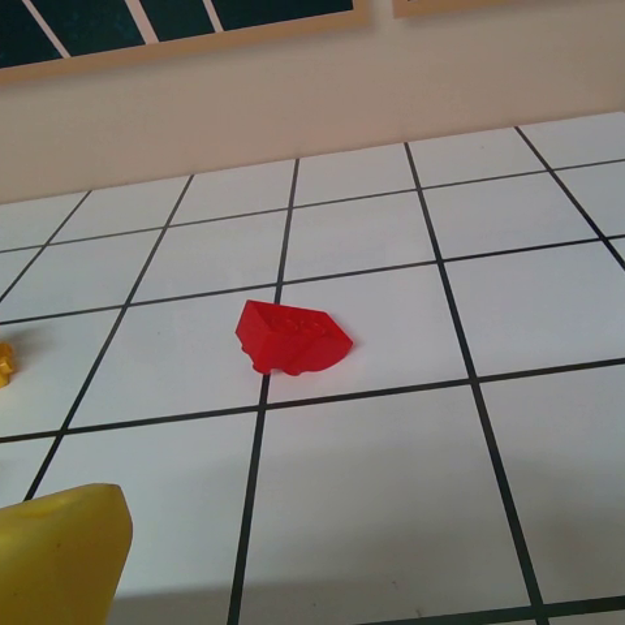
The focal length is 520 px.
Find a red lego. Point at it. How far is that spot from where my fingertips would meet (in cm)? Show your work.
Where the fingertips would meet: pixel (376, 507), depth ≈ 9.3 cm
Red lego: pixel (292, 339), depth ≈ 24.1 cm
Forward = object depth − fingertip depth = 24.1 − 9.3 = 14.8 cm
Right of the fingertips ≈ -3.6 cm
Down from the fingertips ≈ -2.5 cm
Straight-line distance = √(forward² + right² + down²) = √(14.8² + (-3.6)² + (-2.5)²) = 15.4 cm
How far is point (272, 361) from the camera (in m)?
0.242
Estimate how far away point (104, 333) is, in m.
0.305
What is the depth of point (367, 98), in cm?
44.4
